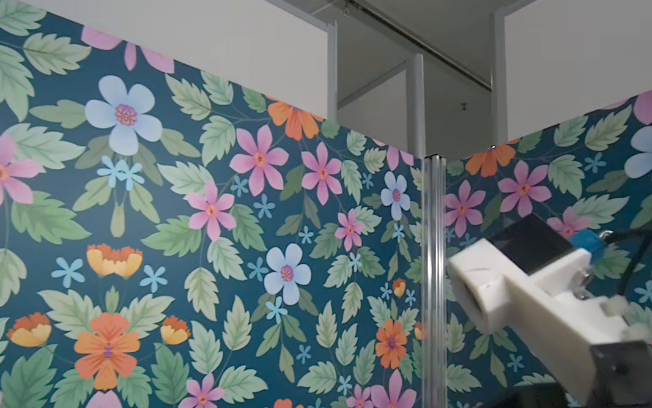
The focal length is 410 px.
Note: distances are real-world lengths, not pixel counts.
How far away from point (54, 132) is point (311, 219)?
0.37 m

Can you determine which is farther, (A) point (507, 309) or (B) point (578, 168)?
(B) point (578, 168)

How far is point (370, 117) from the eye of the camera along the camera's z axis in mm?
1138

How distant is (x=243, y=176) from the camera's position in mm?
609

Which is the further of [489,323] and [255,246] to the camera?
[255,246]

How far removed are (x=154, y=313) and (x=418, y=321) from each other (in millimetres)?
521

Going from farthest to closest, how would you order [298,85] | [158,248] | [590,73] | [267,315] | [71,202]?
[298,85] → [590,73] → [267,315] → [158,248] → [71,202]

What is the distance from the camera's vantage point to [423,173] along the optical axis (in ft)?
2.92

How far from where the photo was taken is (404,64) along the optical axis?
1.08 m

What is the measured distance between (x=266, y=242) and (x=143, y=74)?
262mm

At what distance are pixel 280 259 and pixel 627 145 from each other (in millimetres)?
529

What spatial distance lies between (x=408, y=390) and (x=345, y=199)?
36.9cm

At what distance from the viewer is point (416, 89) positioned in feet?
3.36

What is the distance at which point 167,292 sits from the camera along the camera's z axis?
0.51 metres

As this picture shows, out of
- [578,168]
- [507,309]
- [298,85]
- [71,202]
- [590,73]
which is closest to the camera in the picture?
[507,309]

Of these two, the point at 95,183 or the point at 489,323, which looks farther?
the point at 95,183

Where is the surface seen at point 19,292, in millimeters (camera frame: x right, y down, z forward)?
(-330, 89, 415)

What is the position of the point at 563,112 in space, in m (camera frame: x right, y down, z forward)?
(0.403, -0.139, 0.760)

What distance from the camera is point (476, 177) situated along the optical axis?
0.82 metres

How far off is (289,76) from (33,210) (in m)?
0.54

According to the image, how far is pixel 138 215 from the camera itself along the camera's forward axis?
50.6cm

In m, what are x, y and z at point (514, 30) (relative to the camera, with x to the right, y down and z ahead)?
(0.360, -0.302, 0.873)

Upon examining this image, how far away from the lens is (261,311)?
59.1 cm
